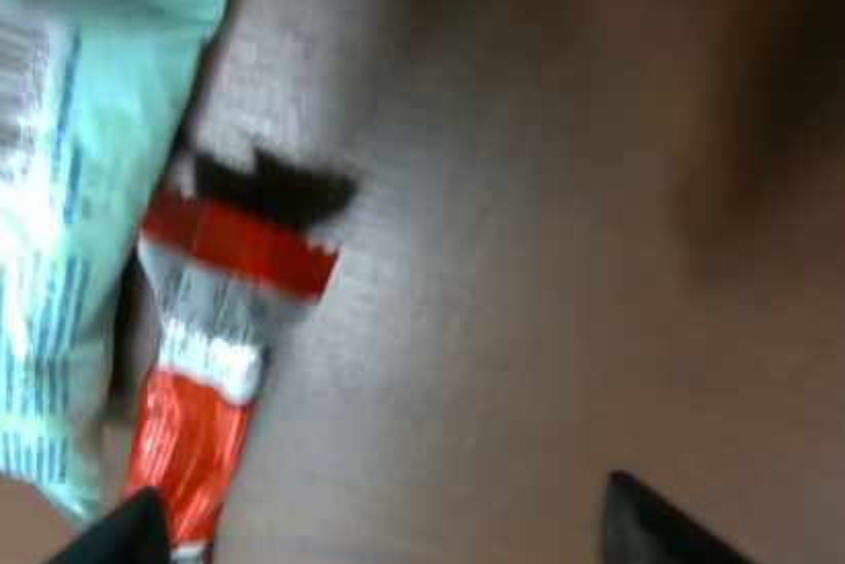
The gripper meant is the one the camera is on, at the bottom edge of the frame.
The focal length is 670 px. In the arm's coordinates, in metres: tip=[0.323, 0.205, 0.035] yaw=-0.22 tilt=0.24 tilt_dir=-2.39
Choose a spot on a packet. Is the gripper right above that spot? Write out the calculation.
Packet: pixel (238, 275)
Going straight down, the gripper lands at: (405, 329)
Gap right in the picture ~ -0.027 m
Gap up in the picture ~ 0.023 m
Picture right, in the arm's axes = (cos(yaw), sin(yaw)) = (cos(-0.22), sin(-0.22)) = (0.976, -0.218)
Picture up, in the arm's axes = (-sin(yaw), cos(yaw)) = (0.218, 0.976)
Move = gap right * picture right + gap up * picture up = -0.027 * (0.976, -0.218) + 0.023 * (0.218, 0.976) = (-0.021, 0.028) m
New position = tip + move = (0.323, 0.205) + (-0.021, 0.028) = (0.302, 0.233) m
Distance to move = sqrt((-0.021)**2 + 0.028**2) = 0.035 m
Lined up (within 0.02 m)? 0.035 >= 0.02, so no
